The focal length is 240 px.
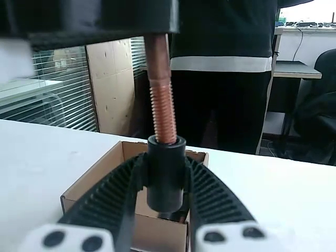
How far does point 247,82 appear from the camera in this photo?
0.844m

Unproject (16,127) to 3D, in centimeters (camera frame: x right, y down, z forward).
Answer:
(-38.4, 0.4, 58.4)

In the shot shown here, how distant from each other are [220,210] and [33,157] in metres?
0.466

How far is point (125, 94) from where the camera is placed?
1.424 metres

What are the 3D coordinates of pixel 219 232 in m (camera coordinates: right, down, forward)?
(0.015, 0.034, 0.076)

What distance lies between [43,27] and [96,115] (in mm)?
1149

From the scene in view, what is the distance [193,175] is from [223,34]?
30.12 inches

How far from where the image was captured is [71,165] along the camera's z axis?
43.1cm

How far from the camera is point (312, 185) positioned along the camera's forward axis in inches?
15.18

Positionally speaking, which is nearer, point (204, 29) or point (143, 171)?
point (143, 171)

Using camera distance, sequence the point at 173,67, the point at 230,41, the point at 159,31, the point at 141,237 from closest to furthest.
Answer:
1. the point at 159,31
2. the point at 141,237
3. the point at 230,41
4. the point at 173,67

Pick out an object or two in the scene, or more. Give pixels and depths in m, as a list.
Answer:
- black sleeve (166, 174): 0.124 m

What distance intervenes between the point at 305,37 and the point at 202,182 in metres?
2.084

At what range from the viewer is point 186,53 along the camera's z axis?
2.822 ft

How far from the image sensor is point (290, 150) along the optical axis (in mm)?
1817

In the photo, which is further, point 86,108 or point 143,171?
point 86,108

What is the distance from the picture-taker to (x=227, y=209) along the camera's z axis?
0.090 m

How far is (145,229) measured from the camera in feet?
0.844
